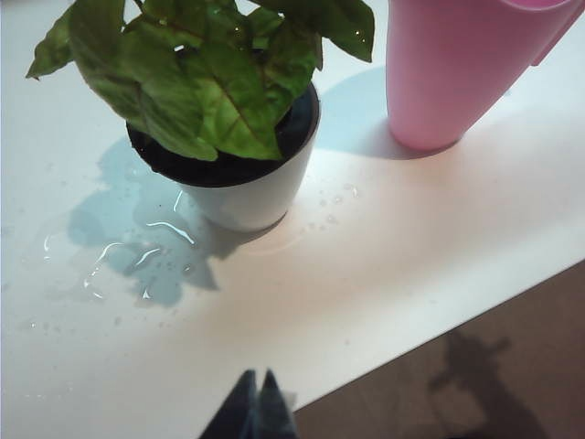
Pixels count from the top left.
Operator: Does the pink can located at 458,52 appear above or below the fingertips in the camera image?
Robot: In the camera image, the pink can located at 458,52 is above the fingertips.
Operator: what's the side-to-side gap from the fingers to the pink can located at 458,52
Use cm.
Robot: Looks like 12.0 cm right.
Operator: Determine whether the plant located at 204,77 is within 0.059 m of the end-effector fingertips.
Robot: no
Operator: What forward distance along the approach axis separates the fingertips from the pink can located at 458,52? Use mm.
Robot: Roughly 258 mm ahead of the tips.
